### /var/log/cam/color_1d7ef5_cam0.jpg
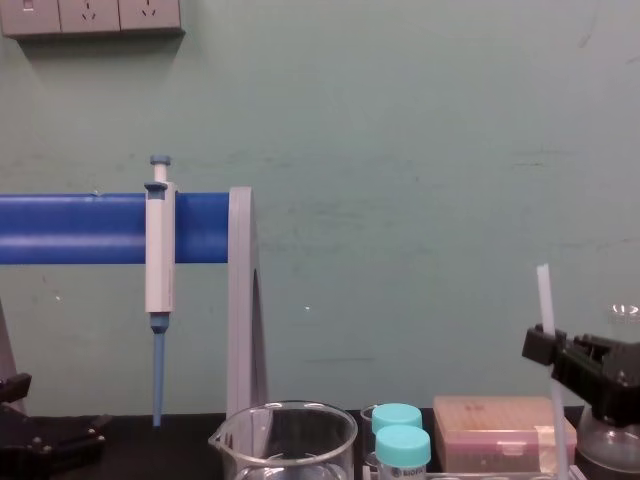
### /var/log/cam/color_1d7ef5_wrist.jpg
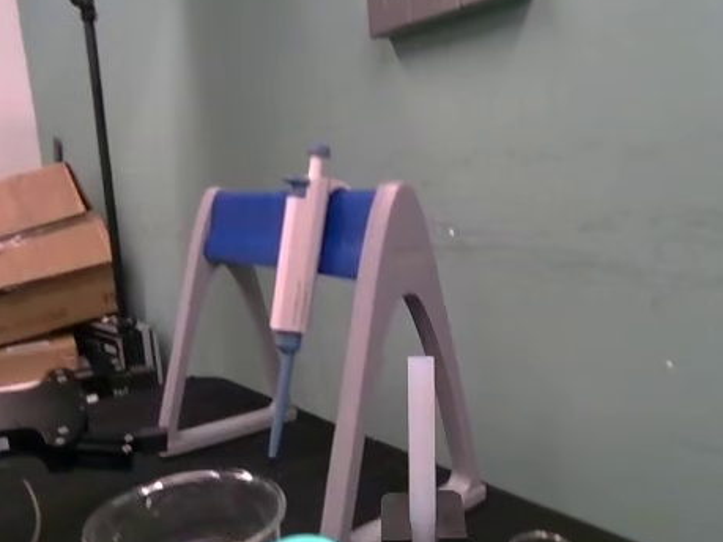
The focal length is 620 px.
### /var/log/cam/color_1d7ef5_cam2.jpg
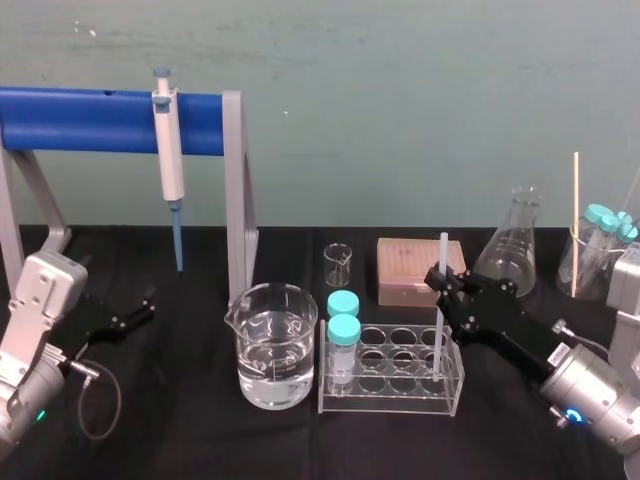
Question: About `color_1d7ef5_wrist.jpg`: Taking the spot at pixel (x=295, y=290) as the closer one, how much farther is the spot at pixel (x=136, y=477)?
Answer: That's about 13.4 cm.

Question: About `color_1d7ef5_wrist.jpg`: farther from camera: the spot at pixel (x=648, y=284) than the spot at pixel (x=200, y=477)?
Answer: Yep.

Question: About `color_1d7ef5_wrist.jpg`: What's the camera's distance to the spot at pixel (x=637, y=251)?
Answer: About 67.8 cm.

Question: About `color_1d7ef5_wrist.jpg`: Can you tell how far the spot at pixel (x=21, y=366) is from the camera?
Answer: About 164.2 cm.

